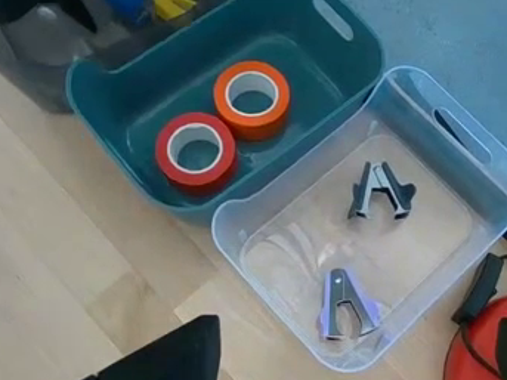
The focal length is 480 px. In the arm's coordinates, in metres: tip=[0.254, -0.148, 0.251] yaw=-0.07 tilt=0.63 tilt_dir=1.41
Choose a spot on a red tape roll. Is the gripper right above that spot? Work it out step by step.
Red tape roll: at (195, 151)
Where the gripper would land: (309, 374)
Gap right in the image ≈ -0.094 m
Gap up in the image ≈ 0.175 m
Image right, in the arm's axes = (cos(yaw), sin(yaw)) = (cos(-0.07), sin(-0.07)) = (0.998, -0.070)
Image up, in the arm's axes = (-sin(yaw), cos(yaw)) = (0.070, 0.998)
Move = gap right × image right + gap up × image up = -0.094 × (0.998, -0.070) + 0.175 × (0.070, 0.998) = (-0.082, 0.181) m
Target = tip + move = (0.254, -0.148) + (-0.082, 0.181) = (0.172, 0.033) m
Length of the move = √((-0.082)² + 0.181²) = 0.199 m
Lined up (within 0.02 m)? 0.199 ≥ 0.02, so no
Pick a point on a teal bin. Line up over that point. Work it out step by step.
Teal bin: at (114, 101)
Where the gripper would land: (309, 374)
Gap right in the image ≈ -0.150 m
Gap up in the image ≈ 0.196 m
Image right, in the arm's axes = (cos(yaw), sin(yaw)) = (cos(-0.07), sin(-0.07)) = (0.998, -0.070)
Image up, in the arm's axes = (-sin(yaw), cos(yaw)) = (0.070, 0.998)
Move = gap right × image right + gap up × image up = -0.150 × (0.998, -0.070) + 0.196 × (0.070, 0.998) = (-0.136, 0.206) m
Target = tip + move = (0.254, -0.148) + (-0.136, 0.206) = (0.118, 0.058) m
Length of the move = √((-0.136)² + 0.206²) = 0.247 m
Lined up to begin with (within 0.02 m)? 0.247 ≥ 0.02, so no
